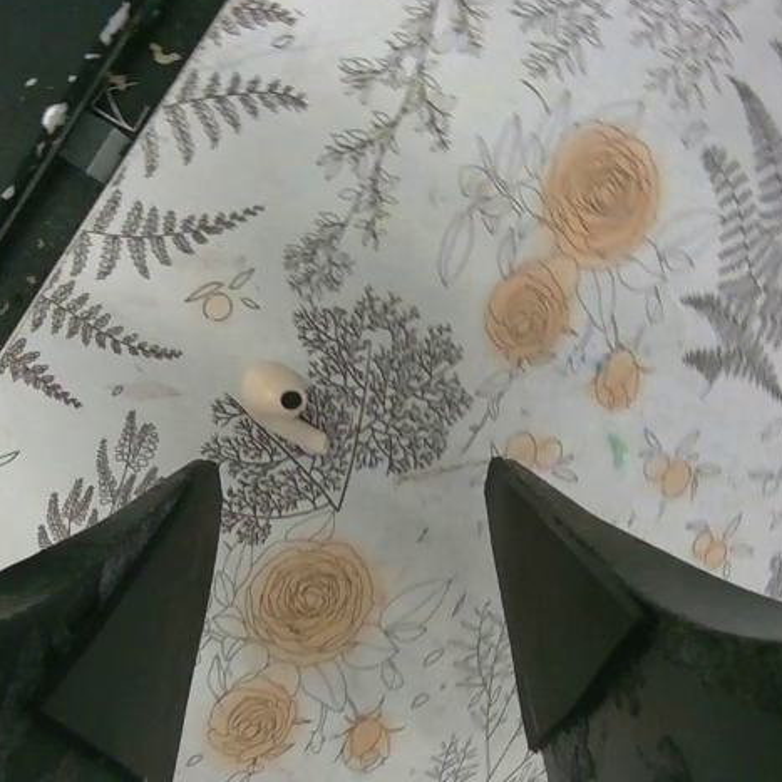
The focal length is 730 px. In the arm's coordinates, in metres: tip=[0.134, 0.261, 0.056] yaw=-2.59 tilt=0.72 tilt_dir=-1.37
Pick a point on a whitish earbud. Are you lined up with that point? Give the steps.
Whitish earbud: at (272, 389)
Going straight down, the gripper lands at: (297, 416)
Error right in the image: about -0.007 m
Error up in the image: about 0.008 m
Image right, in the arm's axes = (cos(yaw), sin(yaw)) = (cos(-2.59), sin(-2.59)) = (-0.852, -0.524)
Image up, in the arm's axes = (-sin(yaw), cos(yaw)) = (0.524, -0.852)
Move = error right * image right + error up * image up = -0.007 * (-0.852, -0.524) + 0.008 * (0.524, -0.852) = (0.010, -0.003) m
Target = tip + move = (0.134, 0.261) + (0.010, -0.003) = (0.144, 0.258) m
Length of the move = sqrt(0.010^2 + (-0.003)^2) = 0.010 m
Lined up (within 0.02 m)? 0.010 < 0.02, so yes
